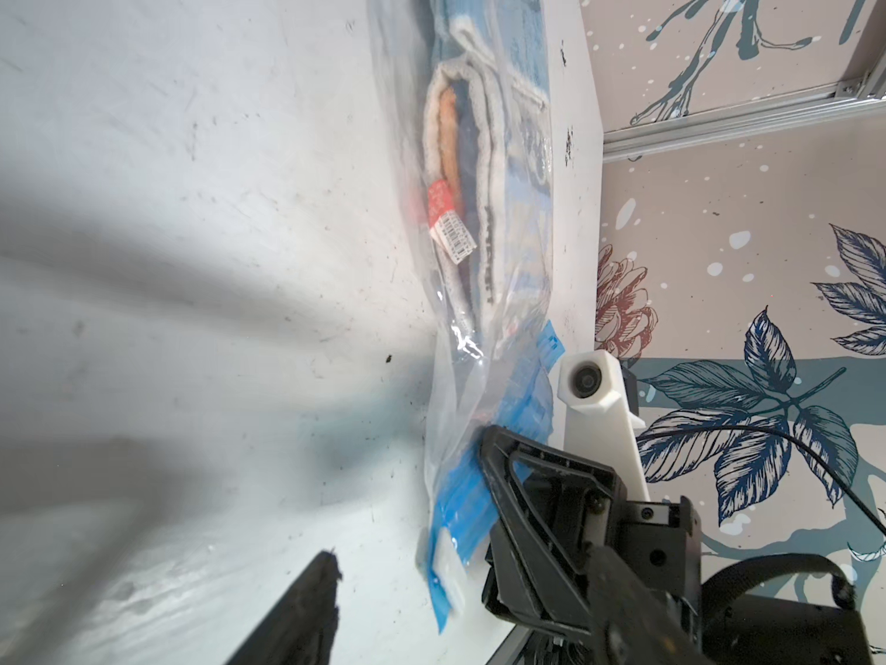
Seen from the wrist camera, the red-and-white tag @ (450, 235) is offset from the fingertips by 0.005m to the left.
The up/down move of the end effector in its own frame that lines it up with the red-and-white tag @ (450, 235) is 0.050m up.
